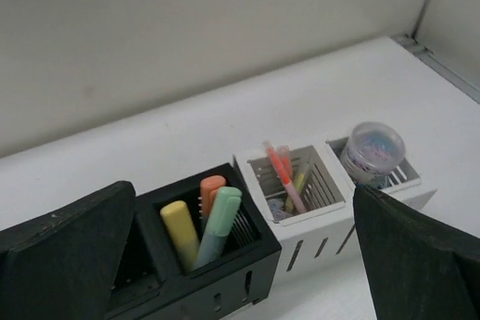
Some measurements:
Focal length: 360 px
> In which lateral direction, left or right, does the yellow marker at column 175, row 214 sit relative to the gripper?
left
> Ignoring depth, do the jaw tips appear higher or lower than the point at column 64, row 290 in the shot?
higher
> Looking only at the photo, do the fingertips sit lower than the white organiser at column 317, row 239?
no
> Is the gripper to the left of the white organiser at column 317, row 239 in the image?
yes
